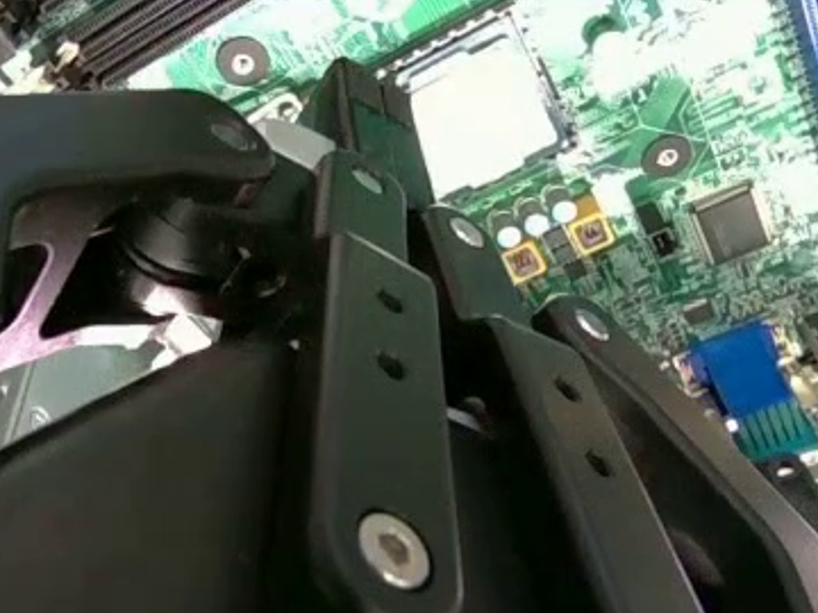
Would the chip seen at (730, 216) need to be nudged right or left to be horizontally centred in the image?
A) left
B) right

A)

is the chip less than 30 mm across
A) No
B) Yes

B)

